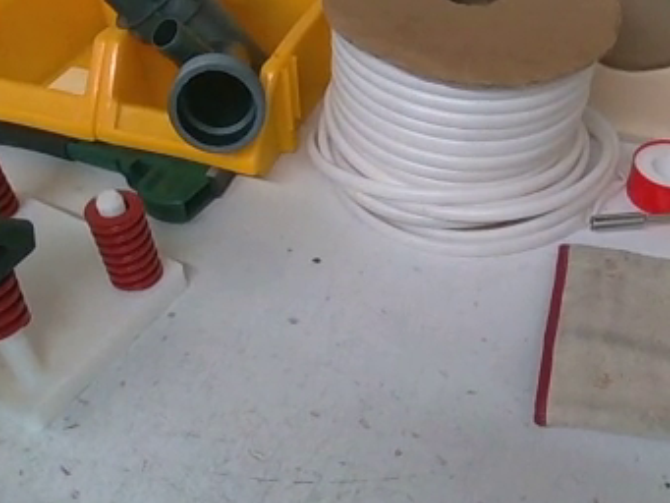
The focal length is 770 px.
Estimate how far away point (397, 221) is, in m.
0.465
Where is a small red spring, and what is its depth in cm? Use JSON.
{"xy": [116, 211], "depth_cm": 39.3}
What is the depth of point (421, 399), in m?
0.389
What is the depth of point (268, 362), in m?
0.407
